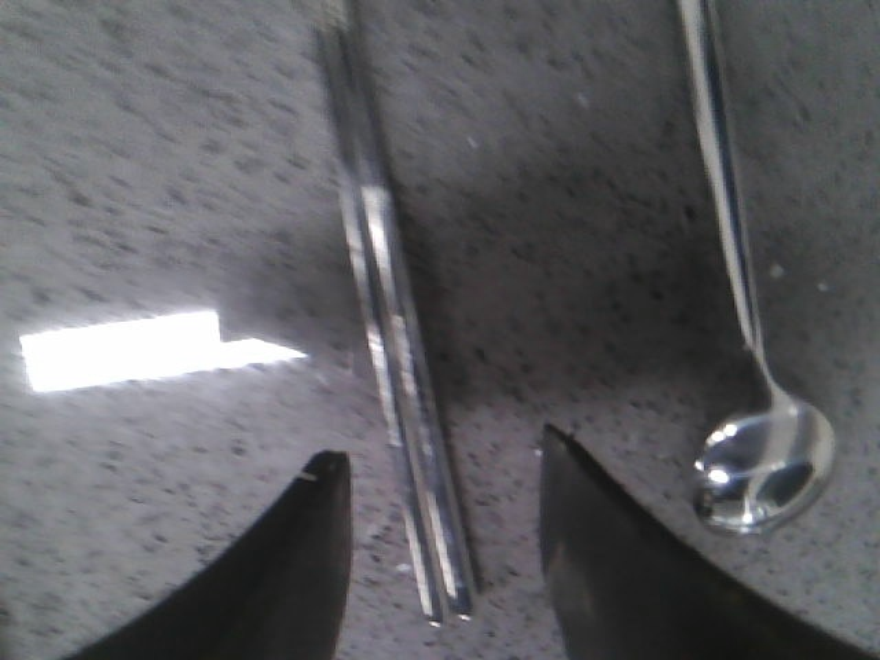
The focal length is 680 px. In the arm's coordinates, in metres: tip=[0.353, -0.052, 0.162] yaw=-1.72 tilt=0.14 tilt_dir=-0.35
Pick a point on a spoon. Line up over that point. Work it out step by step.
Spoon: pixel (765, 461)
Spot straight below the gripper: (444, 397)
Error right in the picture ≈ 0.082 m
Error up in the picture ≈ -0.021 m
Picture right, in the arm's axes = (cos(yaw), sin(yaw)) = (cos(-1.72), sin(-1.72)) = (-0.149, -0.989)
Picture up, in the arm's axes = (-sin(yaw), cos(yaw)) = (0.989, -0.149)
Move = error right · picture right + error up · picture up = 0.082 · (-0.149, -0.989) + (-0.021) · (0.989, -0.149) = (-0.033, -0.078) m
Target = tip + move = (0.353, -0.052) + (-0.033, -0.078) = (0.320, -0.130) m
Length of the move = √((-0.033)² + (-0.078)²) = 0.085 m
Already lined up (within 0.02 m)? 0.085 ≥ 0.02, so no
